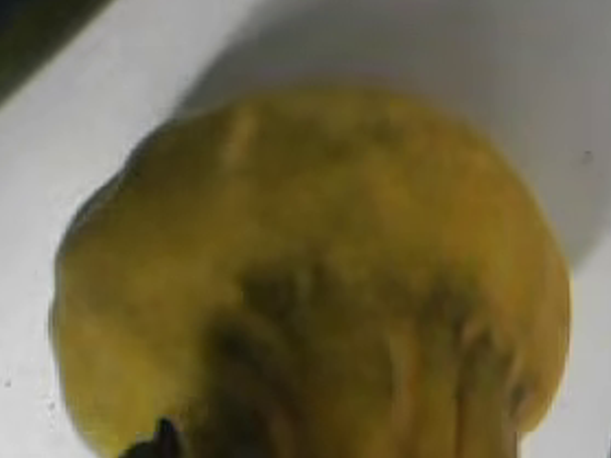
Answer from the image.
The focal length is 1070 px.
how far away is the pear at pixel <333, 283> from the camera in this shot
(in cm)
12.1 cm
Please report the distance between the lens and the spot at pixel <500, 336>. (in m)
0.125 m
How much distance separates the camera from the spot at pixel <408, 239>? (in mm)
125 mm
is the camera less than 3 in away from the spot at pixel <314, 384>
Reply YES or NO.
NO
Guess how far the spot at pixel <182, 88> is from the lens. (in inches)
7.1 in
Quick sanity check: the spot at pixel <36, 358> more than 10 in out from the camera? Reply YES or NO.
NO
